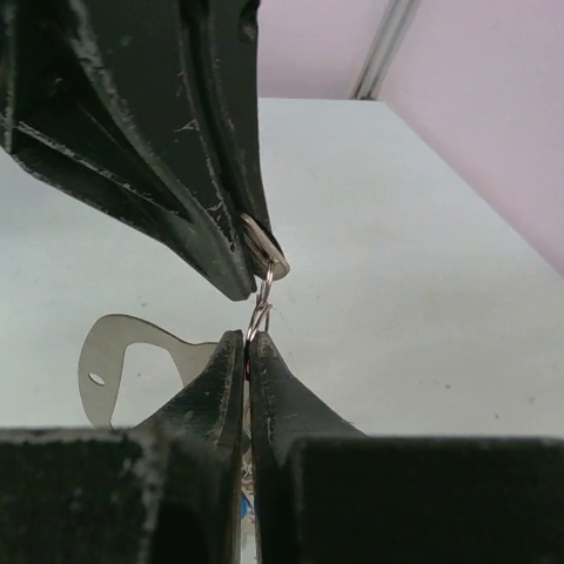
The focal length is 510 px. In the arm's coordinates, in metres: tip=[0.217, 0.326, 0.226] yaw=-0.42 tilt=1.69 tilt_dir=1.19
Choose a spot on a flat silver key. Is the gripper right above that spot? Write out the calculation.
Flat silver key: at (268, 252)
Where the gripper would land: below the picture
Gap right in the picture ≈ -0.001 m
Gap up in the picture ≈ 0.009 m
Picture right, in the arm's axes = (cos(yaw), sin(yaw)) = (cos(-0.42), sin(-0.42)) = (0.913, -0.408)
Picture up, in the arm's axes = (-sin(yaw), cos(yaw)) = (0.408, 0.913)
Move = gap right × picture right + gap up × picture up = -0.001 × (0.913, -0.408) + 0.009 × (0.408, 0.913) = (0.003, 0.009) m
New position = tip + move = (0.217, 0.326) + (0.003, 0.009) = (0.220, 0.335) m
Length of the move = √(0.003² + 0.009²) = 0.009 m
Lined up (within 0.02 m)? 0.009 < 0.02, so yes
